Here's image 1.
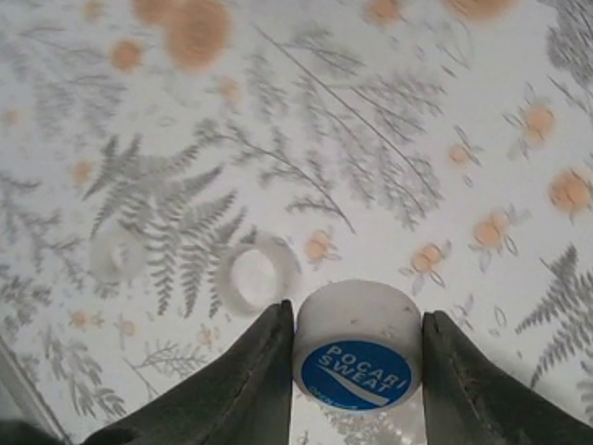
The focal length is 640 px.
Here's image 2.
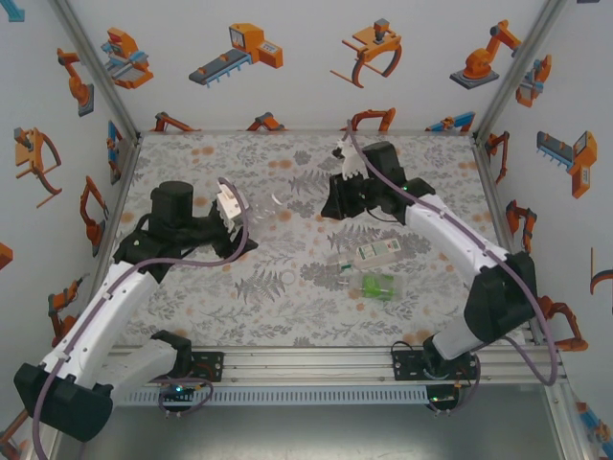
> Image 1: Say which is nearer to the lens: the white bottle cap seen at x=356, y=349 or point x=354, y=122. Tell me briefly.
It looks like the white bottle cap seen at x=356, y=349 is nearer.
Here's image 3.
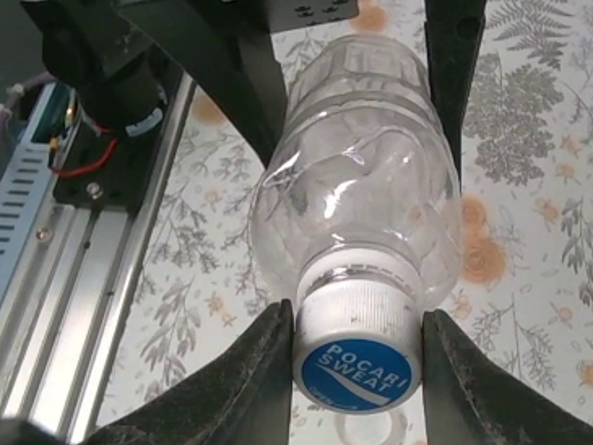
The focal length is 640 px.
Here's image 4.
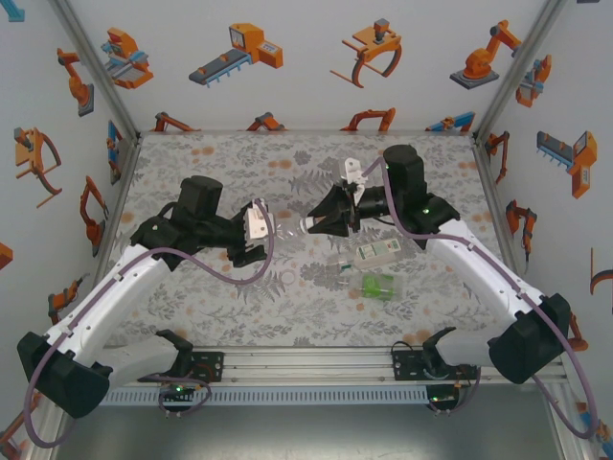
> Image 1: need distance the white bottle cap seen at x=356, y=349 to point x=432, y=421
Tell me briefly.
I get 2.1 cm.
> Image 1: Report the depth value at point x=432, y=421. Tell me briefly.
About 12.6 cm from the camera.
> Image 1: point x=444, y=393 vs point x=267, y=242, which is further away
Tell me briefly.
point x=267, y=242
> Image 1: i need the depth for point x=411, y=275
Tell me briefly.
Its depth is about 32.6 cm.
